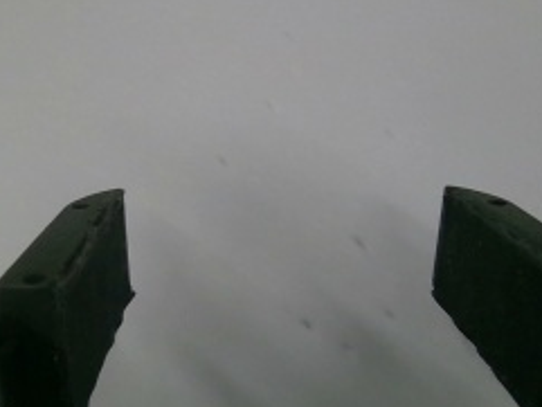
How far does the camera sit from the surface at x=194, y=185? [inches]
5.7
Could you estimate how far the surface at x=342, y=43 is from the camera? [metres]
0.173
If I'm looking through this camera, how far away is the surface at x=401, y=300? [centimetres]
13.4
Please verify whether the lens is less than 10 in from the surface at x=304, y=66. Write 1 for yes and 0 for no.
1
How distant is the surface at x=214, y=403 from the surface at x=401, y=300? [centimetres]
5.5
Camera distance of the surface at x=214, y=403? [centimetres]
11.9
